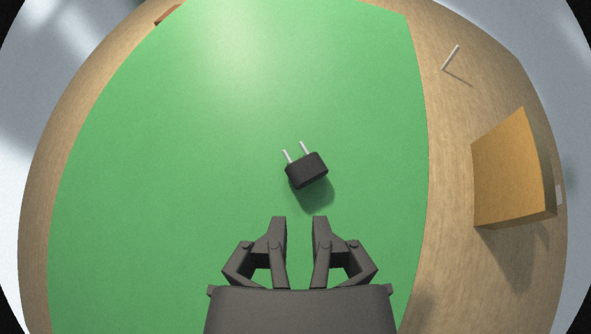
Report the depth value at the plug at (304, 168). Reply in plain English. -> Maybe 182 mm.
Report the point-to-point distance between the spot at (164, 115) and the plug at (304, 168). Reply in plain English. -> Approximately 209 mm.
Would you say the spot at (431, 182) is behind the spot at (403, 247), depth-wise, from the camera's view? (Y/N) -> Y
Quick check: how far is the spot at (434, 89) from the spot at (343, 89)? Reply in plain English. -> Approximately 1664 mm.
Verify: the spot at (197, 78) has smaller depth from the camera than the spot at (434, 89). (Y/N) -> Y
